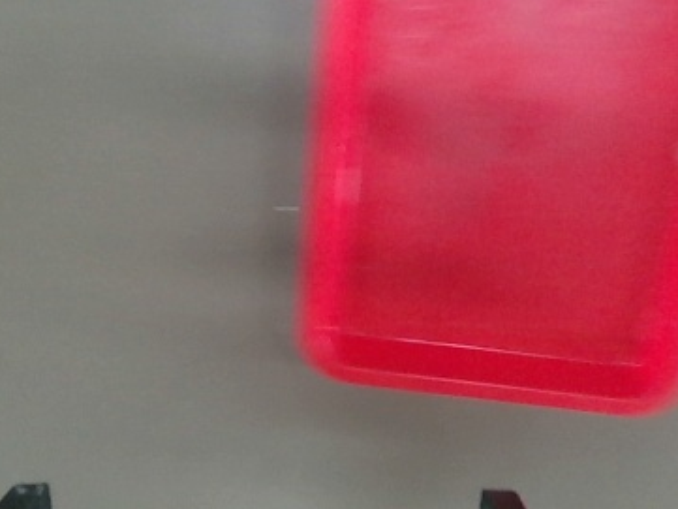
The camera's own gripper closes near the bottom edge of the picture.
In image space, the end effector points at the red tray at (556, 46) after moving up.
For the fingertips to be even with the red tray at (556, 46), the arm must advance 12 inches.
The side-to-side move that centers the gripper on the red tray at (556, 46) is 6 inches to the right.
